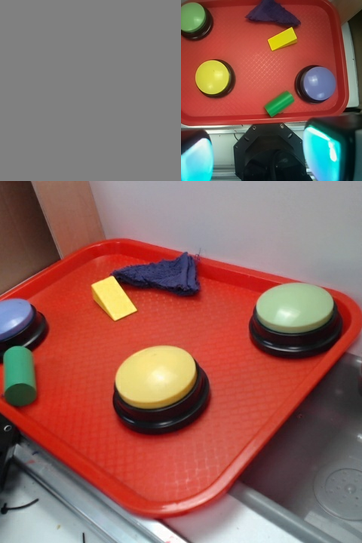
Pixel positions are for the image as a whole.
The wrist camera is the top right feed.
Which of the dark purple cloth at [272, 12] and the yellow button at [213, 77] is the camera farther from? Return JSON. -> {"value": "dark purple cloth"}
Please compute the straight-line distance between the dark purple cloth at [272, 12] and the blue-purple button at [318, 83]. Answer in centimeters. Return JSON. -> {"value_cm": 18.6}
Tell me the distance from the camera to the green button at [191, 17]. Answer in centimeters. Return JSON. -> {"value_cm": 23.8}
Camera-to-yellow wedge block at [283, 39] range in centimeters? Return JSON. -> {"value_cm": 27.5}
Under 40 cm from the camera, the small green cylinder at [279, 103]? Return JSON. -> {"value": true}
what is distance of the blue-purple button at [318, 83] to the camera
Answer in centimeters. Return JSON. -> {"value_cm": 25.5}
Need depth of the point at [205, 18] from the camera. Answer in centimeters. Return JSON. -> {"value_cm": 24.6}
